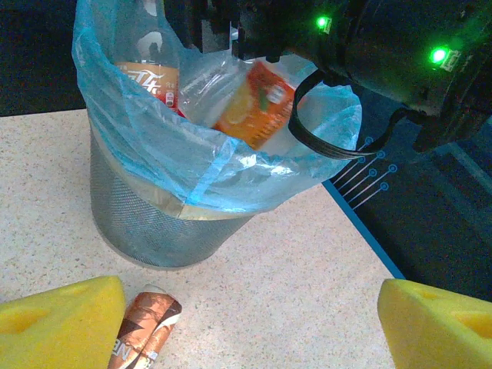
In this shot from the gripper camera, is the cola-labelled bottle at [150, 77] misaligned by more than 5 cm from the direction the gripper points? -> yes
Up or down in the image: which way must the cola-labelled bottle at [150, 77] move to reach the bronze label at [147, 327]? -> down
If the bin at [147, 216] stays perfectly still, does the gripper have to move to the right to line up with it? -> no
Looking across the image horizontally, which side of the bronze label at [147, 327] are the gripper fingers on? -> right
